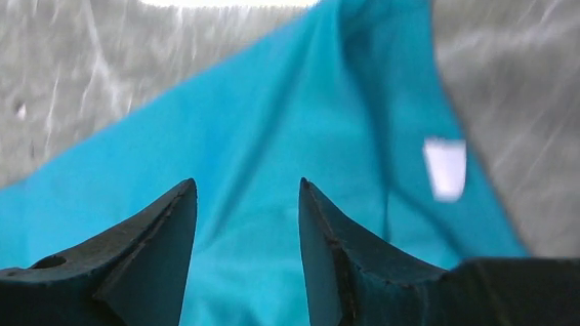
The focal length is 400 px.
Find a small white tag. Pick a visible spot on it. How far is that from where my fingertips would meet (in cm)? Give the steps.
Where the fingertips would meet: at (245, 189), depth: about 14.9 cm
Small white tag: at (444, 156), depth: about 19.4 cm
Ahead = object depth - fingertip depth = 19.4 - 14.9 = 4.5 cm
Right of the fingertips: about 9.4 cm
Down from the fingertips: about -1.0 cm
Distance = sqrt(ahead^2 + right^2 + down^2) = sqrt(4.5^2 + 9.4^2 + (-1.0)^2) = 10.5 cm
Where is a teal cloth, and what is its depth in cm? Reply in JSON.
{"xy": [335, 100], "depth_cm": 20.4}
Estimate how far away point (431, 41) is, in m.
0.185
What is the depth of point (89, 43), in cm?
25.6
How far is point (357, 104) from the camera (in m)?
0.200
